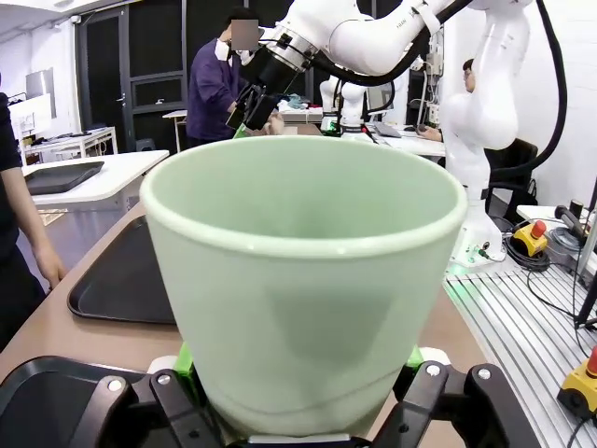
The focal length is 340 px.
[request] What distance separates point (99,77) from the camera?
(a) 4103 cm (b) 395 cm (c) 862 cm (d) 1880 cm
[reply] (b) 395 cm
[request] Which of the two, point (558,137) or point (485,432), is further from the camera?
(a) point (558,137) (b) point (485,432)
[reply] (a) point (558,137)
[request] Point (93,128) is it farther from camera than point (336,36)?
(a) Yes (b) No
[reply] (a) Yes
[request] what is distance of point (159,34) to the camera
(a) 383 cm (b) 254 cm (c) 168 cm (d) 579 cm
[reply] (a) 383 cm
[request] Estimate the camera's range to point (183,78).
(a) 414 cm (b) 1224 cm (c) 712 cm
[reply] (a) 414 cm
